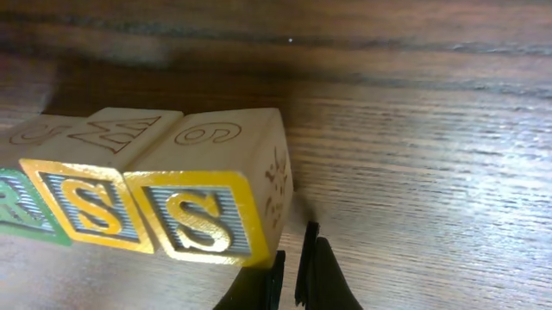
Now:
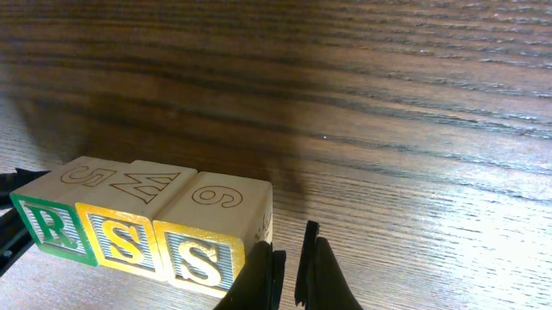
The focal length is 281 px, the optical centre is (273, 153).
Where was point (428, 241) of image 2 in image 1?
[431, 173]
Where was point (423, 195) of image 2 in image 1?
[423, 111]
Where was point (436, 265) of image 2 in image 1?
[442, 203]
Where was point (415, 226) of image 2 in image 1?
[414, 155]
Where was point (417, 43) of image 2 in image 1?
out of view
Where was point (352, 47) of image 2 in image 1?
out of view
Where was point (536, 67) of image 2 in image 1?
out of view
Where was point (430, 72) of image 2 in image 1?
out of view
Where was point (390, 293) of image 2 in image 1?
[387, 242]
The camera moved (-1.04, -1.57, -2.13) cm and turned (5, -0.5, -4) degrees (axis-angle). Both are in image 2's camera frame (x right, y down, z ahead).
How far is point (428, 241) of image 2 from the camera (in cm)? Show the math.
Match in image 1: (431, 173)
Lens distortion: small
Corrected for the turn = (431, 173) rotated by (-5, 0.5, 4) degrees = (433, 209)
Parallax in y = 209 − 241 = -32 px
Pixels from centre = 209 − 153 = 56 px
Depth = (focal length × move down − pixels from centre × move ahead) / parallax = (281 × (-1.57) − 56 × (-2.13)) / (-32) = (-441.17 − (-119.28)) / (-32) = -321.89 / (-32) = 10.1 cm
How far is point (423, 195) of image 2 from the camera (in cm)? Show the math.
Match in image 1: (423, 111)
Lens distortion: small
Corrected for the turn = (423, 111) rotated by (-5, 0.5, 4) degrees = (427, 146)
Parallax in y = 146 − 195 = -49 px
Pixels from centre = 146 − 153 = -7 px
Depth = (focal length × move down − pixels from centre × move ahead) / parallax = (281 × (-1.57) − (-7) × (-2.13)) / (-49) = (-441.17 − 14.91) / (-49) = -456.08 / (-49) = 9.3 cm
